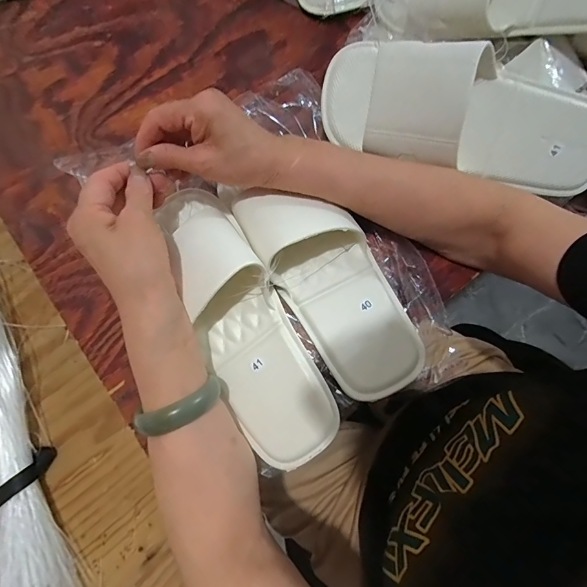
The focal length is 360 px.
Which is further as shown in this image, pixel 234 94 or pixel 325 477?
pixel 325 477

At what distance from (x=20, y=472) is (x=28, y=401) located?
0.216 ft

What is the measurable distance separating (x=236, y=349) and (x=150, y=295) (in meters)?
0.099

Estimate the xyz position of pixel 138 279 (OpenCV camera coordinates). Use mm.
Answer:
(-111, -10, 264)

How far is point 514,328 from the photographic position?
3.212 feet

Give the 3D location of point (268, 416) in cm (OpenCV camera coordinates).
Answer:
(-2.1, 10.6, 31.7)

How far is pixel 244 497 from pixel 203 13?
525 millimetres

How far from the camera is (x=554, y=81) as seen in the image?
35.2 centimetres

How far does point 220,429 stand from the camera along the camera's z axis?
11.50 inches

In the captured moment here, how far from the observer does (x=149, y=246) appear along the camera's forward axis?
27.0cm

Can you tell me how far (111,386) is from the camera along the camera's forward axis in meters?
0.346

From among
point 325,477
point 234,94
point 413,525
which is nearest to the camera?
point 413,525

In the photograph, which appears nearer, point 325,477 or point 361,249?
point 361,249

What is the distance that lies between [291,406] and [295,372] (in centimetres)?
2.9

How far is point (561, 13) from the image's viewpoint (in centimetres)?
44.9

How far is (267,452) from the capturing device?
1.039ft

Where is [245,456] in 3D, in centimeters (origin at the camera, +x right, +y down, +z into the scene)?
(-3.9, 13.5, 30.6)

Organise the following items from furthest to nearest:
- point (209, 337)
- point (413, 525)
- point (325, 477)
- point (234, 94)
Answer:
1. point (325, 477)
2. point (234, 94)
3. point (209, 337)
4. point (413, 525)

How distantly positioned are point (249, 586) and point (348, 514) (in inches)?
9.41

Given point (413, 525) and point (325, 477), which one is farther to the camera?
point (325, 477)

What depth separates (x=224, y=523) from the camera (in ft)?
0.888

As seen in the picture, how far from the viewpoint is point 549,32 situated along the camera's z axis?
0.344 m

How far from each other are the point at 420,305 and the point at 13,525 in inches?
16.68
